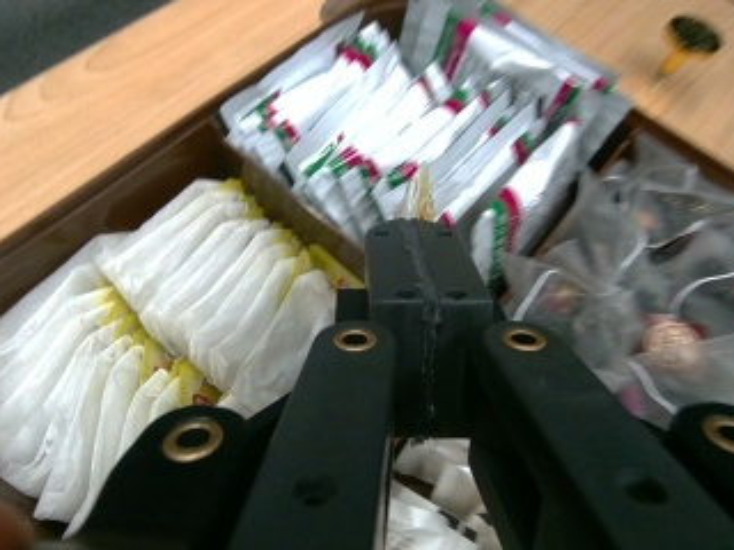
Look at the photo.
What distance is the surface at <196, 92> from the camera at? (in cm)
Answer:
26.8 cm.
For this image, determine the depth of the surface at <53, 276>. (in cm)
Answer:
17.0 cm.
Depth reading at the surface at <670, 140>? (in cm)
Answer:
20.1 cm.
